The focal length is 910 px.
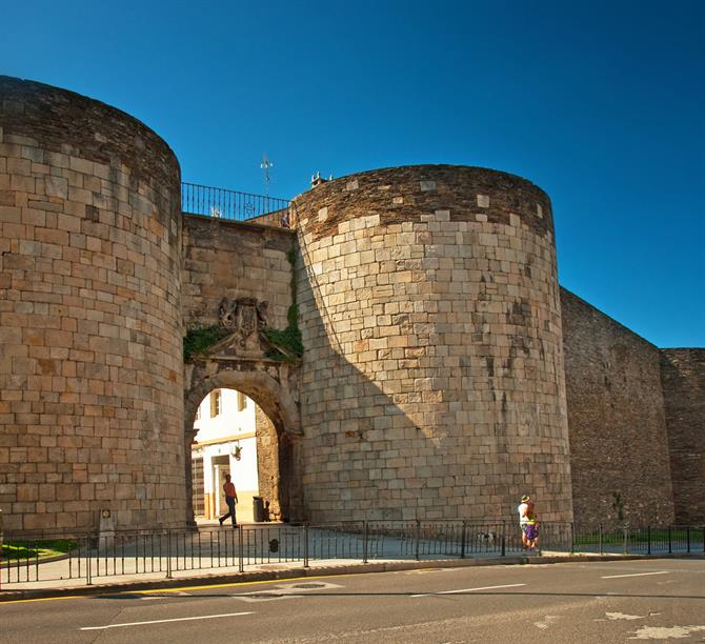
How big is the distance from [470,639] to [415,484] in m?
12.3

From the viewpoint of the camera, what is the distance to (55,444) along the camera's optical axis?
15680 mm

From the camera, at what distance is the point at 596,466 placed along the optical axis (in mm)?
30531

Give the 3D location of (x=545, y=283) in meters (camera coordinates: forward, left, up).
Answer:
(22.36, -4.72, 0.94)

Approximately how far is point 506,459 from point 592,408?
11.5 metres

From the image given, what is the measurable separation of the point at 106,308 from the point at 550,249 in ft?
37.4

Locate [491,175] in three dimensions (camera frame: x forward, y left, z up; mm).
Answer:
(21781, -3321, 3497)

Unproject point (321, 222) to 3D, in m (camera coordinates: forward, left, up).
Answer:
(22.12, 0.75, 2.41)

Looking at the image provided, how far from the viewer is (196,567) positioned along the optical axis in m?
13.9

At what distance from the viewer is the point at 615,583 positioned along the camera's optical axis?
477 inches

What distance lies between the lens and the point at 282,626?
8.45 m

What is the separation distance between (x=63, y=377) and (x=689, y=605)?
10.9 m

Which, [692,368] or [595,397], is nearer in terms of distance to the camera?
[595,397]

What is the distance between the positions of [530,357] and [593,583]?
9.73 metres

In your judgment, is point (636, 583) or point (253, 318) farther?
point (253, 318)

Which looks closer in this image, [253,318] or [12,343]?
[12,343]

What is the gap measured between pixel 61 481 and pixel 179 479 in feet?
10.8

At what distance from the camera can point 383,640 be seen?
7723 mm

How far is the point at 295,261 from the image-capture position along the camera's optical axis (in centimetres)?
2270

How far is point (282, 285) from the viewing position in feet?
73.7

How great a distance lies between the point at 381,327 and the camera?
2094 cm

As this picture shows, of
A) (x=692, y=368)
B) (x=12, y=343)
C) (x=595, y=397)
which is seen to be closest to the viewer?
(x=12, y=343)

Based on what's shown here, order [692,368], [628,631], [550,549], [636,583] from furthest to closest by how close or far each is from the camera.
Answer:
[692,368] → [550,549] → [636,583] → [628,631]
